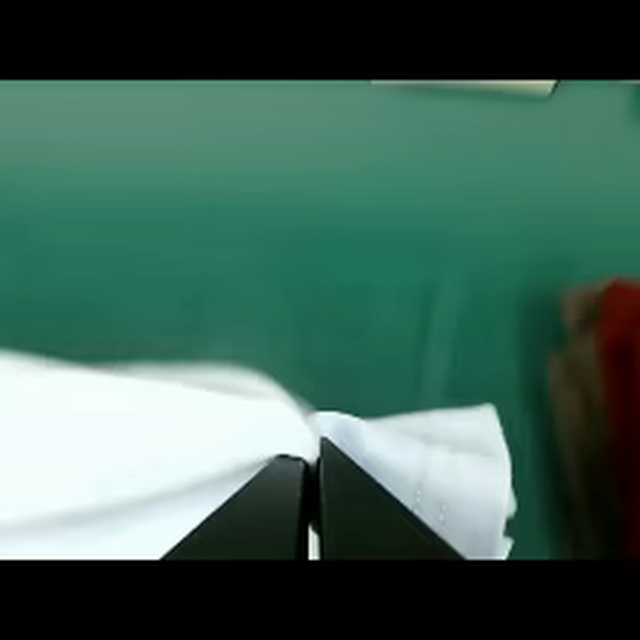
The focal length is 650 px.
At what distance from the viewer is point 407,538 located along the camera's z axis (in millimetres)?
109

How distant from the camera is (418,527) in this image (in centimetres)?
11.4

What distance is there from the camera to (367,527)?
11.4cm

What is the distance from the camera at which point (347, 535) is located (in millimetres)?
114
